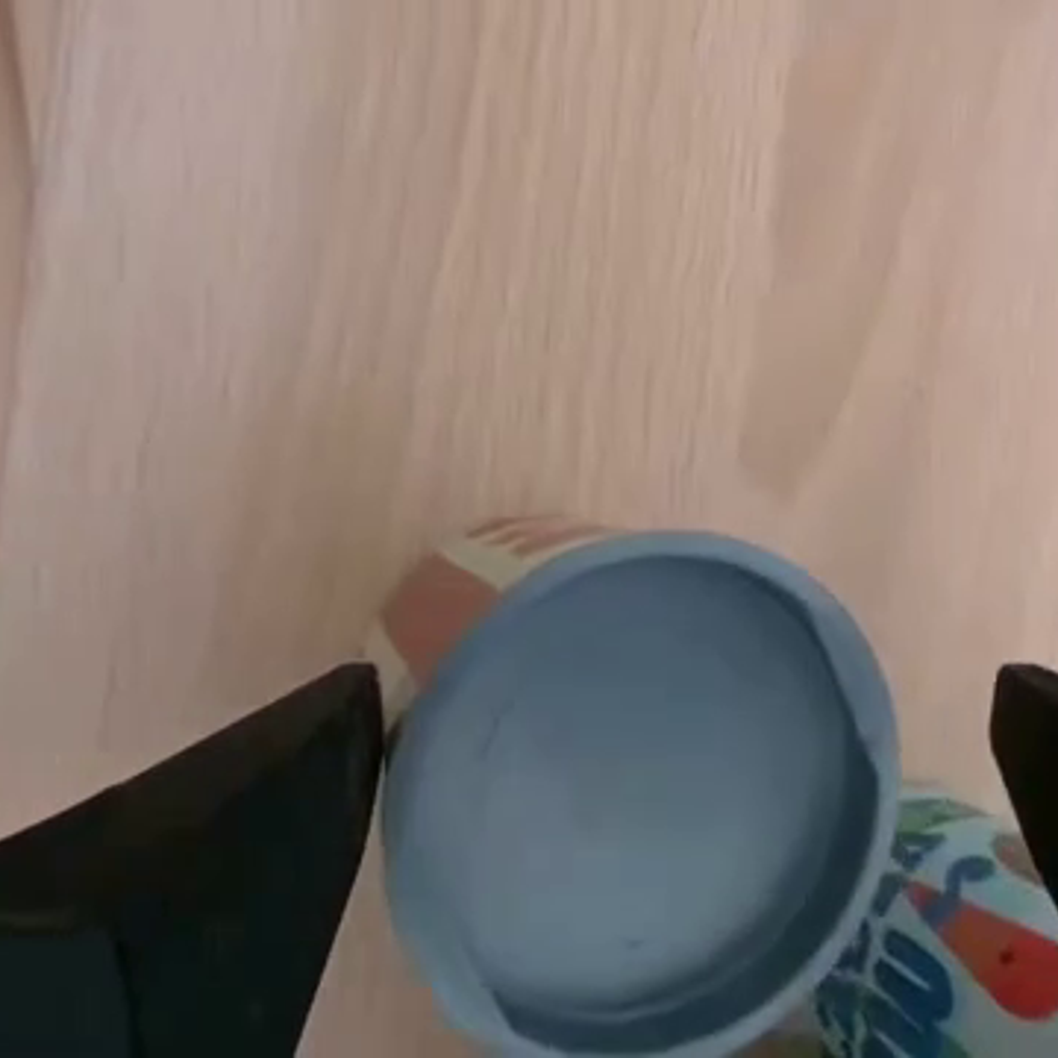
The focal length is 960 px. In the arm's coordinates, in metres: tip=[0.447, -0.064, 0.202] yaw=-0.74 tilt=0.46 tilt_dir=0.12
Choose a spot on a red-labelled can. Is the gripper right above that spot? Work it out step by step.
Red-labelled can: at (636, 780)
Where the gripper would land: (675, 683)
Gap right in the picture ~ -0.004 m
Gap up in the picture ~ -0.012 m
Picture right, in the arm's axes = (cos(yaw), sin(yaw)) = (cos(-0.74), sin(-0.74)) = (0.738, -0.674)
Picture up, in the arm's axes = (-sin(yaw), cos(yaw)) = (0.674, 0.738)
Move = gap right * picture right + gap up * picture up = -0.004 * (0.738, -0.674) + (-0.012) * (0.674, 0.738) = (-0.011, -0.006) m
Target = tip + move = (0.447, -0.064) + (-0.011, -0.006) = (0.436, -0.070) m
Length of the move = sqrt((-0.011)**2 + (-0.006)**2) = 0.013 m
Lined up (within 0.02 m)? 0.013 < 0.02, so yes
